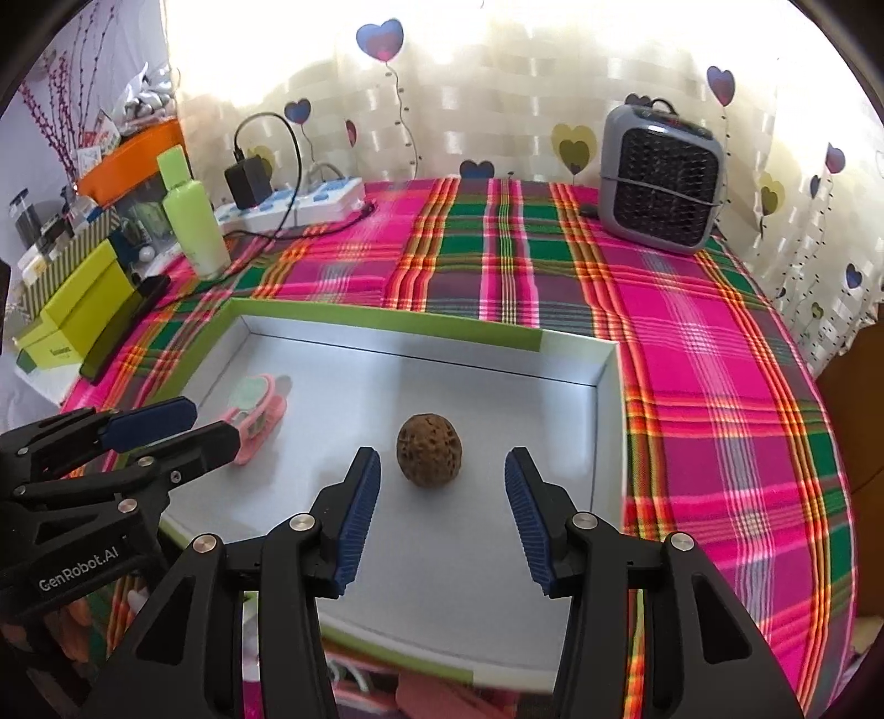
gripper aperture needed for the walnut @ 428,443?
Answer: 3 cm
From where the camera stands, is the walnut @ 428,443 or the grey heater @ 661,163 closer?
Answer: the walnut
